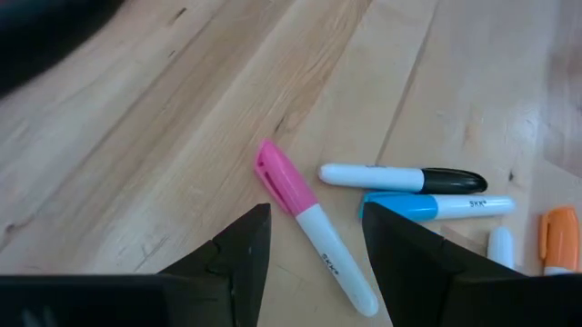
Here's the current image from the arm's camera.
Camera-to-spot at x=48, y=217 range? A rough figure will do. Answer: 12 cm.
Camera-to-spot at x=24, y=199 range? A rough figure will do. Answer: 12 cm.
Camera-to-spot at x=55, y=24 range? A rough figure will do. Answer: 15 cm.
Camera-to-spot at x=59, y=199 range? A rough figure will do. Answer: 12 cm.
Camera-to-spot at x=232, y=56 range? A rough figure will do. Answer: 17 cm.
